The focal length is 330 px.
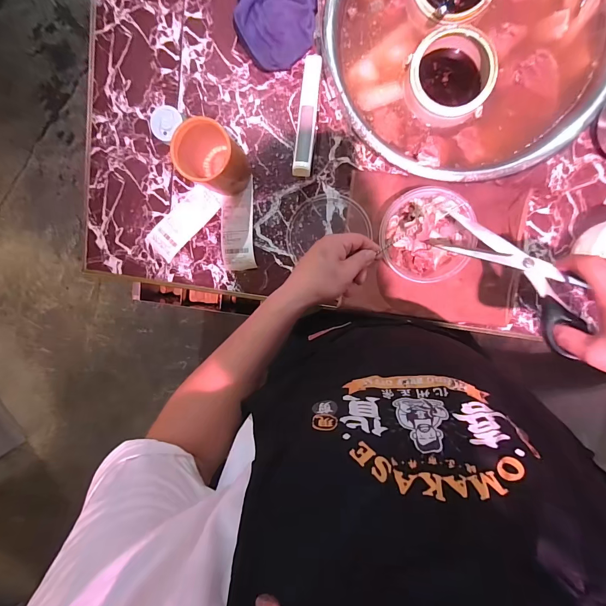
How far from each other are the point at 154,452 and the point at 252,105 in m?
0.52

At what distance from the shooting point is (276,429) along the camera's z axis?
260 millimetres

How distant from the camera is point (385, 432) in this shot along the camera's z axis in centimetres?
25.0

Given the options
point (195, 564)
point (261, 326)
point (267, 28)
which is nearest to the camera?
point (195, 564)

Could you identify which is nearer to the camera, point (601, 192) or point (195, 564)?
point (195, 564)

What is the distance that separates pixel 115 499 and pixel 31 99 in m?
1.77

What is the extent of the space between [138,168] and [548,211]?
0.68m

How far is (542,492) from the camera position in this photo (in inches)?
8.26

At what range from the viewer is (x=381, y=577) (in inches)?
6.72

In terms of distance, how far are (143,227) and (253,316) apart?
1.046 feet

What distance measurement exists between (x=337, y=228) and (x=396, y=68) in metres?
0.27

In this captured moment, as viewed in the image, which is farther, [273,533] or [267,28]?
[267,28]

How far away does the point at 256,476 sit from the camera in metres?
0.22

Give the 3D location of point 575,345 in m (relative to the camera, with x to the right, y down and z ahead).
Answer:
(0.273, 0.043, 0.335)

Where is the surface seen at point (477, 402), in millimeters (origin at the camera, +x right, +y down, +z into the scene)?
(143, 81, 273)

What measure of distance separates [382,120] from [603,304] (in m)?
0.41

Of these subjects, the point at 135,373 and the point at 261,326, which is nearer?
the point at 261,326

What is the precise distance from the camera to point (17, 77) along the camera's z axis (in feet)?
4.42

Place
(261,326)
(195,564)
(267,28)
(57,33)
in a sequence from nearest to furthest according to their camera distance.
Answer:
1. (195,564)
2. (261,326)
3. (267,28)
4. (57,33)

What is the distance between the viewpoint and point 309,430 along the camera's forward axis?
0.821ft

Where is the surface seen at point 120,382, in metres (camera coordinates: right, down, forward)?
(-0.895, 0.393, 1.642)

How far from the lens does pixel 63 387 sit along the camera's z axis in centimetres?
153.2

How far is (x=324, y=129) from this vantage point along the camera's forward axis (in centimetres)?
53.6
